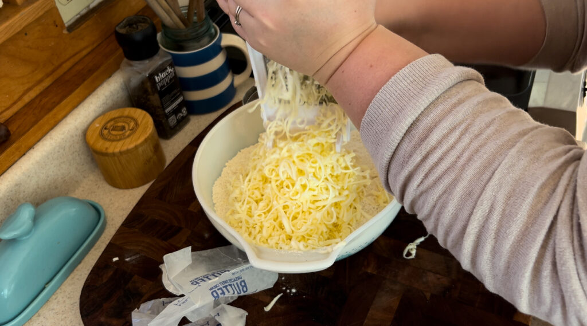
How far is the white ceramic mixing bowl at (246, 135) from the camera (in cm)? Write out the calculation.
Endpoints: (204, 136), (362, 249)
Physical size ≈ 31.6 cm
Size in pixels = √((362 − 204)² + (249 − 136)²) = 194 px
Focal length ≈ 470 px
Depth = focal length × physical size / size in pixels = 470 × 31.6 / 194 = 76.6 cm
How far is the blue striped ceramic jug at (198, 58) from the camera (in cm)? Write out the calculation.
Endpoints: (163, 23), (204, 114)
Physical size ≈ 22.0 cm
Size in pixels = √((204 − 163)² + (114 − 23)²) = 100 px
Depth = focal length × physical size / size in pixels = 470 × 22.0 / 100 = 103.4 cm
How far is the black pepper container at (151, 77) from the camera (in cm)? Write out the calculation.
Endpoints: (129, 16), (169, 139)
Physical size ≈ 26.4 cm
Size in pixels = √((169 − 129)² + (139 − 16)²) = 129 px
Depth = focal length × physical size / size in pixels = 470 × 26.4 / 129 = 96.2 cm
